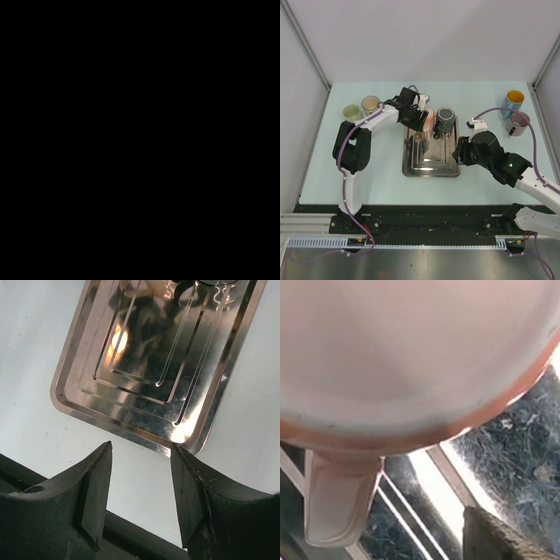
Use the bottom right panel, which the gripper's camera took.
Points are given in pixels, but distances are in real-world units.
<question>how far point (318,443) from point (528,473)
Reply in plain English.</question>
<answer>About 11.9cm.</answer>
<question>how far away is point (365,462) from the camera in this shot
Reply in plain English.</question>
<answer>Roughly 11.4cm.</answer>
<question>What's the camera depth reading for point (318,443)? Reply in plain English.</question>
<answer>The depth is 10.0cm.</answer>
<question>Please tell me the depth of point (430,423) as seen from the camera. Reply in plain English.</question>
<answer>Point (430,423) sits about 10.1cm away.</answer>
<question>Guess how far point (393,479) is from the lens. Reply in plain English.</question>
<answer>19.5cm, roughly.</answer>
<question>Does point (499,365) fall at a range of less than 22cm from the camera?</question>
<answer>yes</answer>
<question>how far apart point (430,423) and point (393,479)
Reply in plain English.</question>
<answer>My estimate is 9.7cm.</answer>
